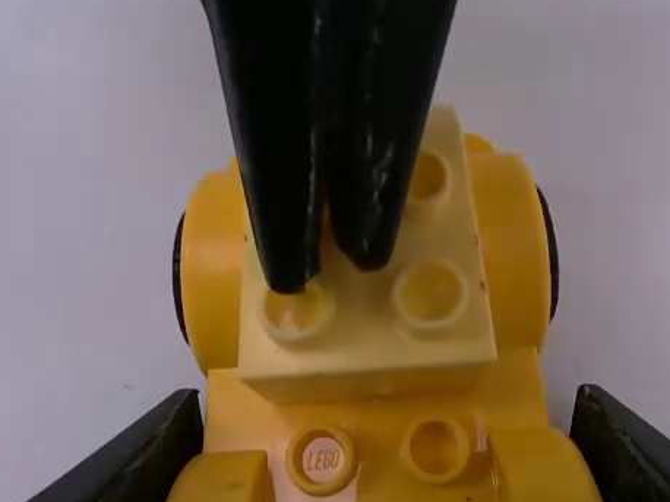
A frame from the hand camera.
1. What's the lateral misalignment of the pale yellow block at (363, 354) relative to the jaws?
Left 0.4 cm
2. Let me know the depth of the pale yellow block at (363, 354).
7.3 cm
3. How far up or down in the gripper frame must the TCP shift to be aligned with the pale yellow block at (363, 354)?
Up 2.4 cm
